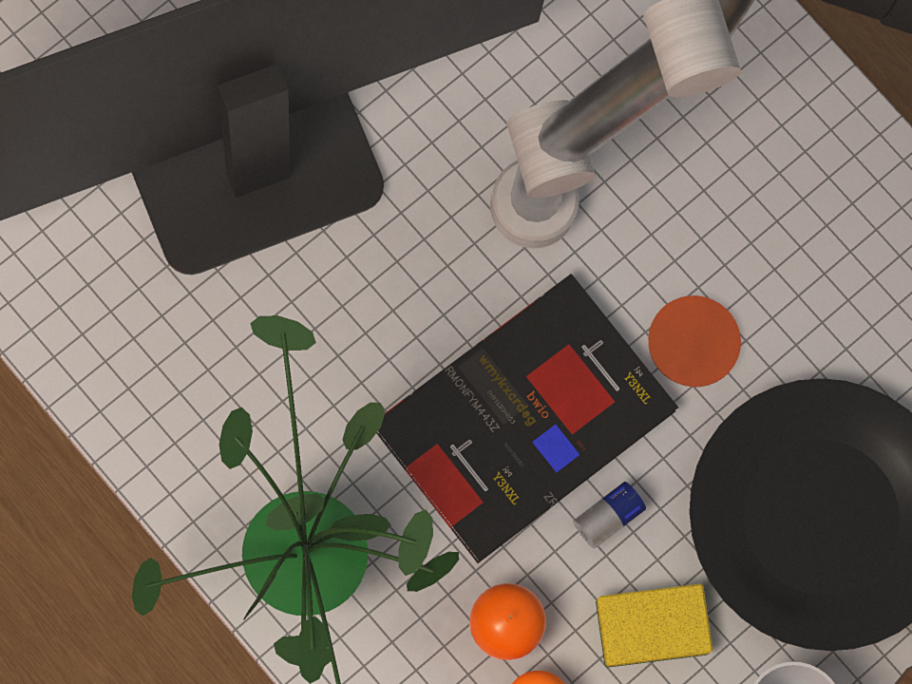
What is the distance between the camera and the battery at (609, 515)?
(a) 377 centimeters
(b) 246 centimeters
b
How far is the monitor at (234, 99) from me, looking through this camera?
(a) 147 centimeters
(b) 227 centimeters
b
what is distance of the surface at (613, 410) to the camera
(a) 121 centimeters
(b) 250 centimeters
b
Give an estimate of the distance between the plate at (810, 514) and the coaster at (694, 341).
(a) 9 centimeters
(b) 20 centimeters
b
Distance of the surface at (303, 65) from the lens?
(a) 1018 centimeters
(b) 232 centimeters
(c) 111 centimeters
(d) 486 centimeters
b
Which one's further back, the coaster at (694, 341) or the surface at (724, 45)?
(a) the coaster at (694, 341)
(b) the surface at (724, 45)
a
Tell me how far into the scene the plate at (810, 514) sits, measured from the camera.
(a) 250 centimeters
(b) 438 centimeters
a
